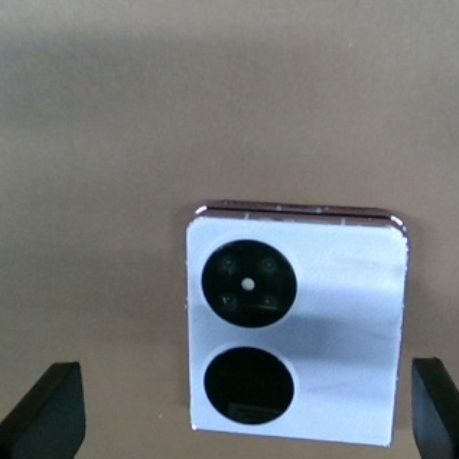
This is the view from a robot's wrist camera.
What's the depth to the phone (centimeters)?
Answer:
18
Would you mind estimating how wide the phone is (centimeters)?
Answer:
7
